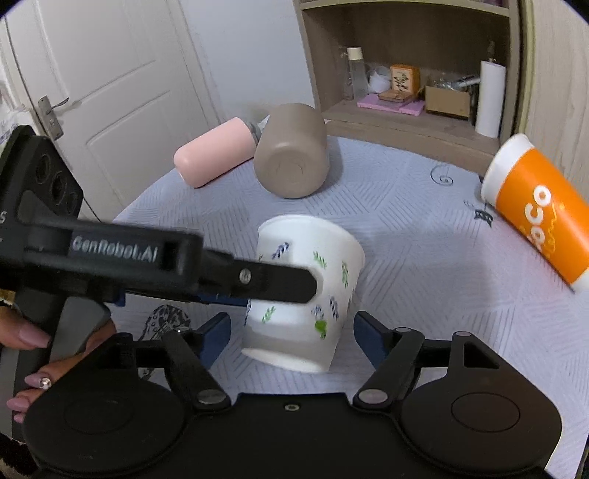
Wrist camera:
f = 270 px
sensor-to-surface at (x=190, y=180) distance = 13 inches
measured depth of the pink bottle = 13 inches
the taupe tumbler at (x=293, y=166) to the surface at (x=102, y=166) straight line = 44 inches
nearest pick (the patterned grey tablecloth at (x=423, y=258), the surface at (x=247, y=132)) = the patterned grey tablecloth at (x=423, y=258)
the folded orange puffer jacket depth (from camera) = no folded orange puffer jacket visible
